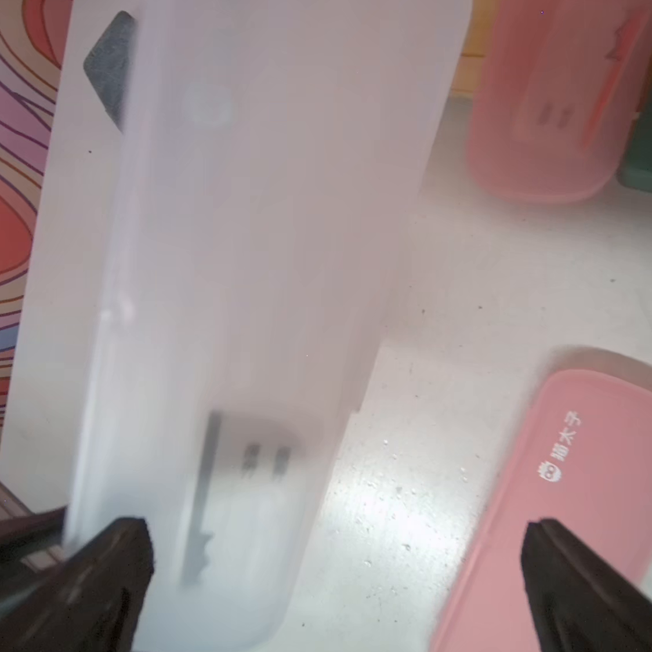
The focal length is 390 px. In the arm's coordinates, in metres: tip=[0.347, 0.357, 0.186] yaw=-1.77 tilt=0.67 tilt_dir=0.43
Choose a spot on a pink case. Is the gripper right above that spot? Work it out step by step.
Pink case: at (607, 452)
Spot straight below the gripper: (458, 421)
Error right in the picture ≈ 0.078 m
Error up in the picture ≈ -0.006 m
Picture right, in the arm's axes = (cos(yaw), sin(yaw)) = (cos(-1.77), sin(-1.77)) = (-0.198, -0.980)
Picture up, in the arm's axes = (-sin(yaw), cos(yaw)) = (0.980, -0.198)
Move = error right × picture right + error up × picture up = 0.078 × (-0.198, -0.980) + (-0.006) × (0.980, -0.198) = (-0.021, -0.075) m
New position = tip + move = (0.347, 0.357) + (-0.021, -0.075) = (0.326, 0.282) m
Distance to move = √((-0.021)² + (-0.075)²) = 0.078 m
Lined up (within 0.02 m)? 0.078 ≥ 0.02, so no
